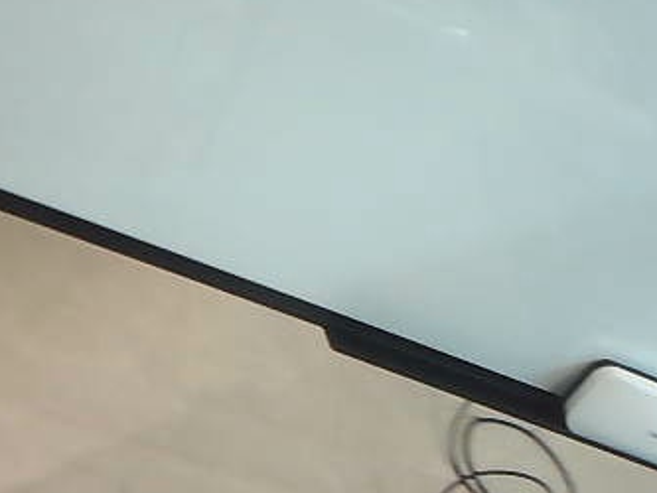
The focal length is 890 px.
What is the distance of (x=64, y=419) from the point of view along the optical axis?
4.479ft

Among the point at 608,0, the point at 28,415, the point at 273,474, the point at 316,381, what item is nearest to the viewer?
the point at 608,0

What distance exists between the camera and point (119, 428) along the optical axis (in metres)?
1.400

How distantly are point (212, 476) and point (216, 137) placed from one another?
0.958 metres

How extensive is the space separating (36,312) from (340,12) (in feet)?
3.743

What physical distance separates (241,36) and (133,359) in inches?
42.90

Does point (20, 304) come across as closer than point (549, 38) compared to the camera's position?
No

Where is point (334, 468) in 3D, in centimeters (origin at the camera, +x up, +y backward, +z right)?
(-38.0, -155.4, 0.9)

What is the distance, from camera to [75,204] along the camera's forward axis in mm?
594

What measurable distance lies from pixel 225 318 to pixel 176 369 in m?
0.200

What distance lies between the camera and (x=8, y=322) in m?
1.467

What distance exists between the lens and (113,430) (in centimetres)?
139.2

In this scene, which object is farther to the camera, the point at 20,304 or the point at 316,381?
the point at 316,381

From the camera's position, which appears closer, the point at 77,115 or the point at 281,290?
the point at 77,115

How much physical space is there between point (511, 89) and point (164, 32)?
21.5 centimetres

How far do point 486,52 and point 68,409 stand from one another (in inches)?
41.27

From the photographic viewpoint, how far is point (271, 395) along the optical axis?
5.314 ft

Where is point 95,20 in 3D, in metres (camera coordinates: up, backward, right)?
(0.134, -0.521, -0.138)

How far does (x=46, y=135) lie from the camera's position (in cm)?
56.3

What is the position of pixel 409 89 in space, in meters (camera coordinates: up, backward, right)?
(0.097, -0.553, 0.050)

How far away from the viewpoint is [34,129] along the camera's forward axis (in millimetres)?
561

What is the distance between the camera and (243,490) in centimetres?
142.3

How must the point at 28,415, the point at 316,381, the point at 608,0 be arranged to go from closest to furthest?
the point at 608,0 → the point at 28,415 → the point at 316,381
